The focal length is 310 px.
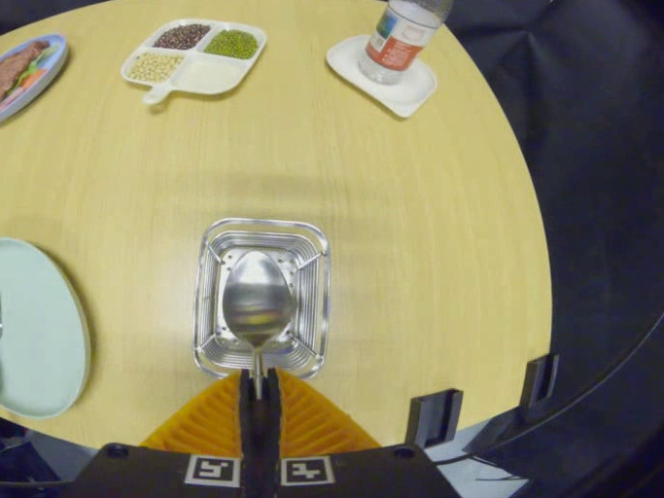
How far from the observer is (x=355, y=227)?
29.3cm

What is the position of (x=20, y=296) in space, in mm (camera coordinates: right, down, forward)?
(-293, 59, 184)

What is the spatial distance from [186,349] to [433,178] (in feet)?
1.033

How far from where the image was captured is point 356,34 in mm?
360

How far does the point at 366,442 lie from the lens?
84mm

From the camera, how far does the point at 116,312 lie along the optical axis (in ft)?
0.738

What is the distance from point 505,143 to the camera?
1.229ft

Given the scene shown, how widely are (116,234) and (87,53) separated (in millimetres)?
350

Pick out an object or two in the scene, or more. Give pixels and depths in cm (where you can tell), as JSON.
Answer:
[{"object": "white coaster", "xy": [408, 98], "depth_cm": 34.2}, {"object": "water bottle", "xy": [408, 25]}, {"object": "metal spoon", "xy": [257, 302]}, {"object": "square wire cutlery holder", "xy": [311, 251]}, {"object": "pale green plate", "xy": [39, 338], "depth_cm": 18.5}]

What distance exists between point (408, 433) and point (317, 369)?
13.9 cm

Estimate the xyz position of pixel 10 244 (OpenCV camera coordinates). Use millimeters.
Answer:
(-296, -1, 174)

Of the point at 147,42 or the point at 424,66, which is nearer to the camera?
the point at 147,42

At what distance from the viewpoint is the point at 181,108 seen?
0.277 m

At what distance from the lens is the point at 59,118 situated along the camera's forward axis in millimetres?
234

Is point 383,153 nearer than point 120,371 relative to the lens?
No

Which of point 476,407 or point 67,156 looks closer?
point 67,156

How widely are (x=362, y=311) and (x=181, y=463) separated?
0.760 ft

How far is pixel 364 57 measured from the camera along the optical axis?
0.316 metres
